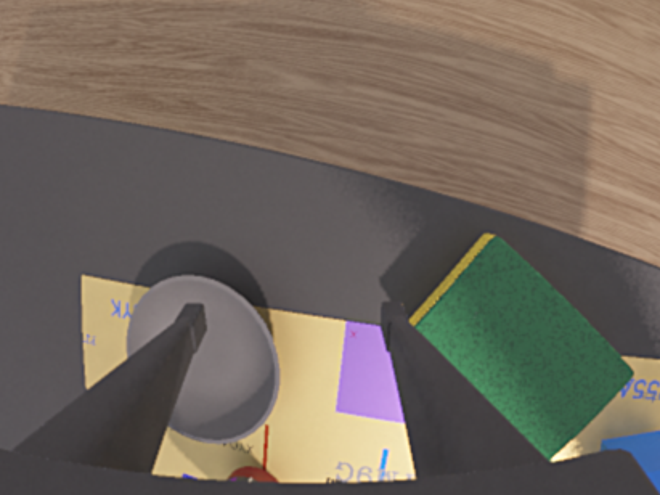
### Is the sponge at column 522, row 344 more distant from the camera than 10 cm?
yes

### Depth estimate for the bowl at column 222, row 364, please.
about 28.8 cm

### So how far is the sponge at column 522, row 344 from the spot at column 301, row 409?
about 15.1 cm

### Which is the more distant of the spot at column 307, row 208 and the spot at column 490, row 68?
the spot at column 490, row 68

